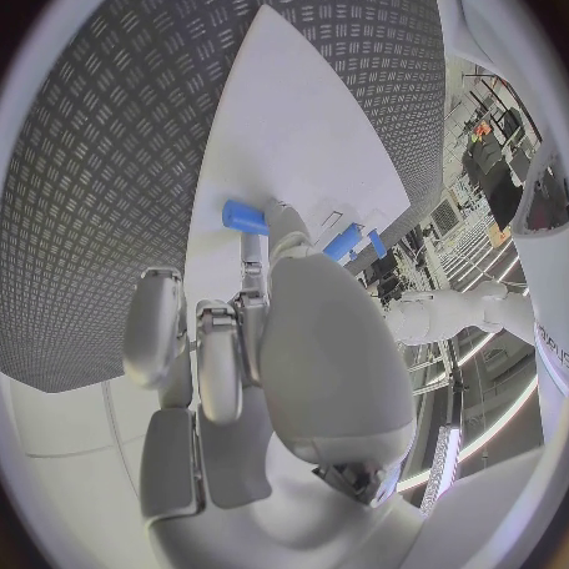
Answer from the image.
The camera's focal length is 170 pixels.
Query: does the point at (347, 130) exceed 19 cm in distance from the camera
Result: No
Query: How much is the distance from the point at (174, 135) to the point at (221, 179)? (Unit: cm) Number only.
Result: 3.3
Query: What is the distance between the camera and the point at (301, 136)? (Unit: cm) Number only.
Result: 8.4
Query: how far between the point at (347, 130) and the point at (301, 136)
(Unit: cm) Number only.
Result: 3.6
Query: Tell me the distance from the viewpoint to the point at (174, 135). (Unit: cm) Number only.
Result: 5.5
